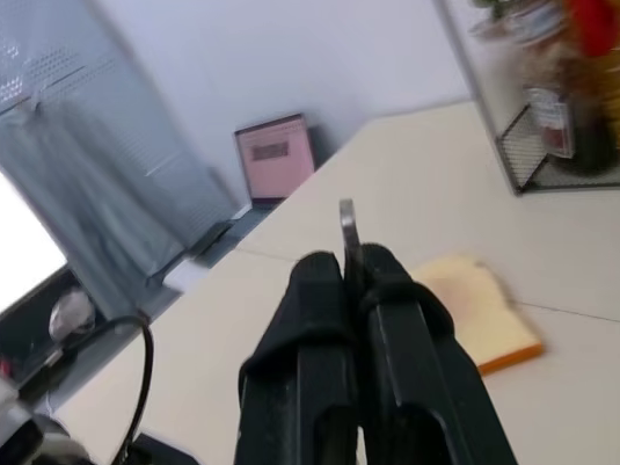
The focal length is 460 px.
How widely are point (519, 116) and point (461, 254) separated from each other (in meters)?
0.183

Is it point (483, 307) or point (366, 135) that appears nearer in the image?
point (483, 307)

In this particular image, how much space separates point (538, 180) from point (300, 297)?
471mm

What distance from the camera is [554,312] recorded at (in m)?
0.339

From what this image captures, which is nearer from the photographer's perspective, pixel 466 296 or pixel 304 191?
pixel 466 296

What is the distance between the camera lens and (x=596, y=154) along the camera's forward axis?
0.435 meters

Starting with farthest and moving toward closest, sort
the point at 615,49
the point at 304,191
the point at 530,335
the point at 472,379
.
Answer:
1. the point at 304,191
2. the point at 615,49
3. the point at 530,335
4. the point at 472,379

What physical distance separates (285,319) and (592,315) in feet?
1.056

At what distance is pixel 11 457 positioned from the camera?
14.4 cm

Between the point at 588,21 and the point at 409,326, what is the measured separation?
0.446 meters

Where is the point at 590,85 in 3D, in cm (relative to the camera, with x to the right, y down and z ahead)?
(25.4, -13.4, 41.5)

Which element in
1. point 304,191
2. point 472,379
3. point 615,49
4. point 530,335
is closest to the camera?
point 472,379

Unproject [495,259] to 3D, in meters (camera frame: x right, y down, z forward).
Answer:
(0.168, 0.024, 0.419)

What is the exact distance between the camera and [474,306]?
0.372 m

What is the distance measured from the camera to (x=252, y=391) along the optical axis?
0.064m

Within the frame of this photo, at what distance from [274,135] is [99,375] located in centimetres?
74.0

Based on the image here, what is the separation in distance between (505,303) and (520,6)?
256mm

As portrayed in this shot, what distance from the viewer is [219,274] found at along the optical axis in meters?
0.719

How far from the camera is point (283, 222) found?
2.472 feet

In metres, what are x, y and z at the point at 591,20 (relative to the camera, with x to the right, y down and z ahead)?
(0.244, -0.184, 0.396)

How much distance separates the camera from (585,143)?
431 mm

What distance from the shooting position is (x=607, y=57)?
1.336 ft
